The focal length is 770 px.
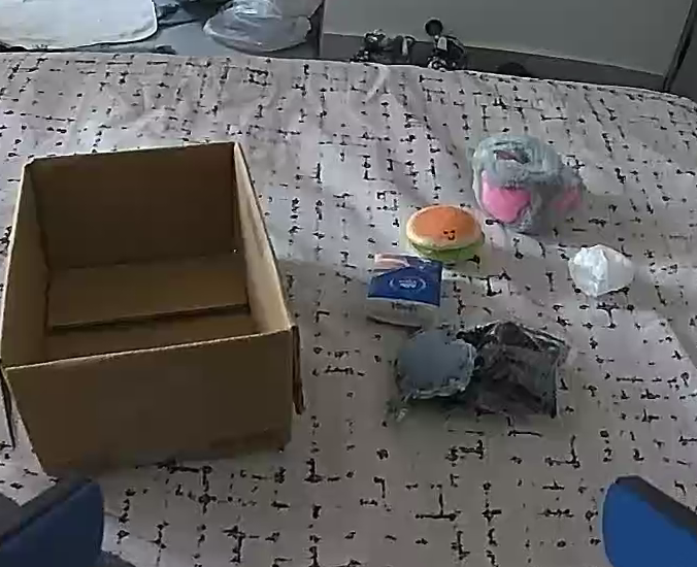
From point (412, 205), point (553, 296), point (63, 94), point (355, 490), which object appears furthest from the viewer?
point (63, 94)

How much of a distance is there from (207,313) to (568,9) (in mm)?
1559

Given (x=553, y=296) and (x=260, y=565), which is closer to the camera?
(x=260, y=565)

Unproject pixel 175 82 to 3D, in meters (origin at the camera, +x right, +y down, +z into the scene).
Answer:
(-0.181, -0.210, 0.770)

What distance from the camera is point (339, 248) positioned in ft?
2.001

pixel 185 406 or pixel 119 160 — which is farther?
pixel 119 160

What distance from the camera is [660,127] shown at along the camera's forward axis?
0.812 metres

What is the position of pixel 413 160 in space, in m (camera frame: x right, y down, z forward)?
(0.061, -0.116, 0.716)

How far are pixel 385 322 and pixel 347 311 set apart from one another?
0.092 ft

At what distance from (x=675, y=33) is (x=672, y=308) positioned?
58.45 inches

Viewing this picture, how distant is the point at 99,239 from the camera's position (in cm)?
54.0

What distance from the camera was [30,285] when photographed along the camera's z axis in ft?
1.514

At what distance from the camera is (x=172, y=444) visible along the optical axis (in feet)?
1.374

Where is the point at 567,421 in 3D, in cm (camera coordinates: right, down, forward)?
(14.6, 9.1, 49.1)

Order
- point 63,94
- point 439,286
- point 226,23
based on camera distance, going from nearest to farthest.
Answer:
1. point 439,286
2. point 63,94
3. point 226,23

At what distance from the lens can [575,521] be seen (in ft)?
1.431

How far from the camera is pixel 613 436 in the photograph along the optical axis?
481 millimetres

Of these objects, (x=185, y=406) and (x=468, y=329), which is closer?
(x=185, y=406)

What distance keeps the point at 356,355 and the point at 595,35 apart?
159.1 centimetres

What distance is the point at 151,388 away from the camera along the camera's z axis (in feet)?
1.250

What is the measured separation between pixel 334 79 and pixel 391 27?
1062 mm

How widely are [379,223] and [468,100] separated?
0.249m

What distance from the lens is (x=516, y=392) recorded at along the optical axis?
47.6 cm
